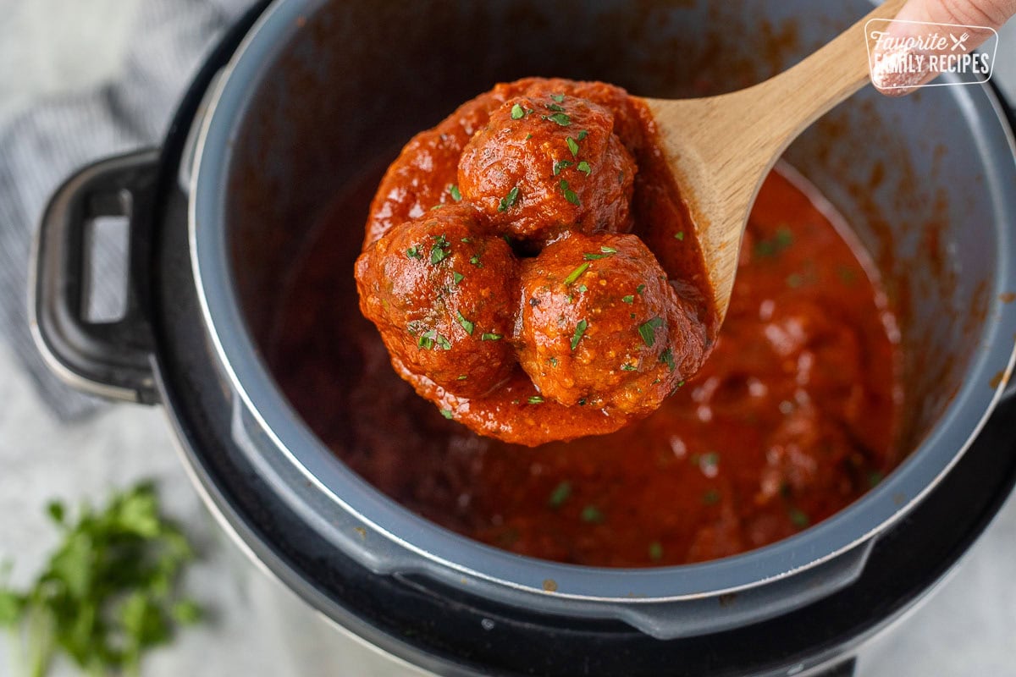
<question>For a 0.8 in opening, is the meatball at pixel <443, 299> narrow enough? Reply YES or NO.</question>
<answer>NO</answer>
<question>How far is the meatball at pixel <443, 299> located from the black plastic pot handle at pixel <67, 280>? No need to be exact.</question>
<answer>5 in</answer>
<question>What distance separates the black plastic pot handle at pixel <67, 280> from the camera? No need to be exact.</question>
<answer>16 in</answer>
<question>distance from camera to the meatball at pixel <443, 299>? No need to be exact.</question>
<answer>13 in</answer>
